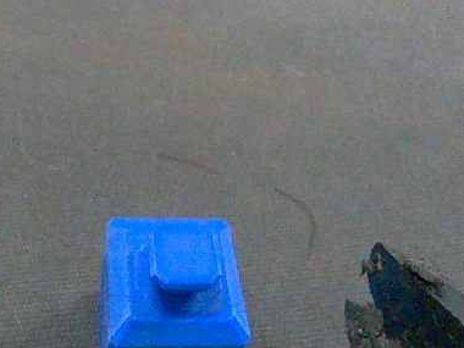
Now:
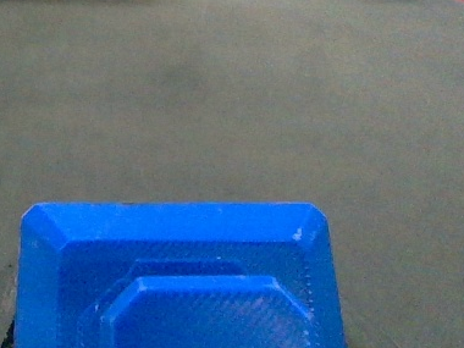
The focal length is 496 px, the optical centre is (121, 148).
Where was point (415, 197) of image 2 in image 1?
[448, 138]
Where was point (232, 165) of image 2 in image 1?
[172, 98]
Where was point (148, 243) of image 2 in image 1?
moved
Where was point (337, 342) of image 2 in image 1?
on the gripper
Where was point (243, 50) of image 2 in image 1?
out of view
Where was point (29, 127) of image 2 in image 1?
out of view
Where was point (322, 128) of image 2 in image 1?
[304, 16]
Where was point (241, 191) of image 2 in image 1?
[187, 151]
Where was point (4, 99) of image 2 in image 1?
out of view
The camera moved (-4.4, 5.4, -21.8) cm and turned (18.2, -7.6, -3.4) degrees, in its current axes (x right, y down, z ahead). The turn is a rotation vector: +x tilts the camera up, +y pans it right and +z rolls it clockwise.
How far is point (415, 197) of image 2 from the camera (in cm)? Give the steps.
Match in image 1: (448, 138)
Lens distortion: small
Corrected for the turn = (448, 138) rotated by (-18.2, 7.6, 3.4) degrees = (570, 334)
Disparity in x = 570 - 415 = 155 px
Pixels from centre = 570 - 121 = 449 px
Depth = (focal length · move right - pixels from centre · move ahead) / disparity = (496 · (-4.4) - 449 · (-21.8)) / 155 = (-2182.4 - (-9788.2)) / 155 = 7605.8 / 155 = 49.1 cm
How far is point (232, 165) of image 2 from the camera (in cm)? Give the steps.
Match in image 1: (172, 98)
Lens distortion: small
Corrected for the turn = (172, 98) rotated by (-18.2, 7.6, 3.4) degrees = (240, 264)
Disparity in y = 264 - 165 = 99 px
Pixels from centre = 264 - 148 = 116 px
Depth = (focal length · move down - pixels from centre · move ahead) / disparity = (496 · 5.4 - 116 · (-21.8)) / 99 = (2678.4 - (-2528.8)) / 99 = 5207.2 / 99 = 52.6 cm
